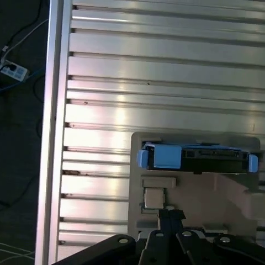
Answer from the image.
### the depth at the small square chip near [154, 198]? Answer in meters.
~0.353 m

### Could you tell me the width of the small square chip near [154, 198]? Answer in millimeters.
~33 mm

